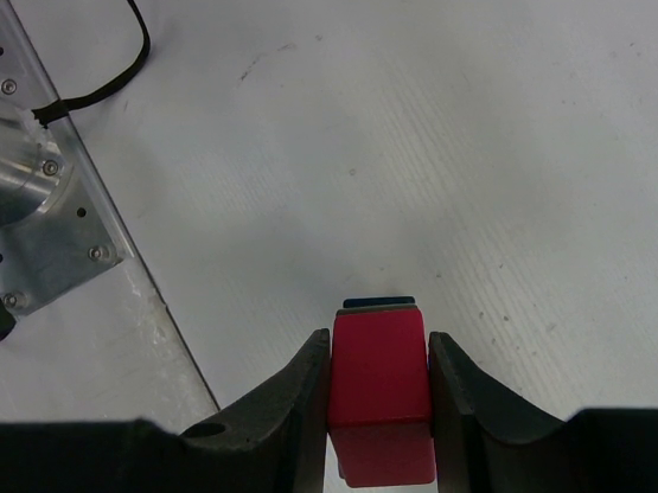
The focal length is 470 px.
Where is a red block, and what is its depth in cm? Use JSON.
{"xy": [381, 401], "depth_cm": 12.3}
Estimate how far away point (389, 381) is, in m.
0.127
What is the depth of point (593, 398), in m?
0.290
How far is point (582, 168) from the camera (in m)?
0.298
